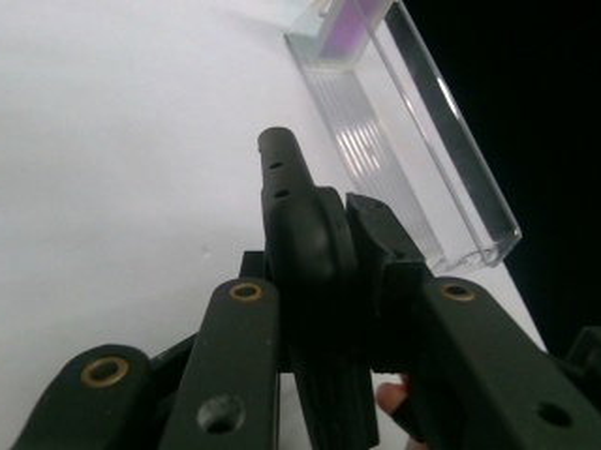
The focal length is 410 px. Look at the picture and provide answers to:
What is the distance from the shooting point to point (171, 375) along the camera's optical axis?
0.231ft

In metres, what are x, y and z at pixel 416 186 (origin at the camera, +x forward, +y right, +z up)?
(0.414, 0.115, 0.039)

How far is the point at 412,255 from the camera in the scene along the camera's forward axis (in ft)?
0.27

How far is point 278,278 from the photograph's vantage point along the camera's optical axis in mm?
85

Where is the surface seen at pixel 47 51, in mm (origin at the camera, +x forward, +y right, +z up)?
(202, -131, 90)

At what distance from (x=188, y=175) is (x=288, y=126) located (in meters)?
0.11

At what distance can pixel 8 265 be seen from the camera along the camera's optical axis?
0.15 metres

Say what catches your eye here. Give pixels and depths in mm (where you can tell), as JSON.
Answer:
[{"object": "clear tray", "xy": [449, 177]}, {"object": "thin black case", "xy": [299, 201], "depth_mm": 89}]

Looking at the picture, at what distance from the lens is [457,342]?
62 mm

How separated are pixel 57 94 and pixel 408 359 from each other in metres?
0.20

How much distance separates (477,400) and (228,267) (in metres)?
0.18

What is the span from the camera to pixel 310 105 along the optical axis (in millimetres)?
346

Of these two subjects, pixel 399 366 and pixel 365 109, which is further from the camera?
pixel 365 109

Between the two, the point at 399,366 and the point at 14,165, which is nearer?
the point at 399,366

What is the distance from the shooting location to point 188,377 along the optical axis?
5.4cm

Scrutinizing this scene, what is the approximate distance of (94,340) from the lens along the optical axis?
16.6cm

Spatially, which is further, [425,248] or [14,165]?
[425,248]

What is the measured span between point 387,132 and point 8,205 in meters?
0.34
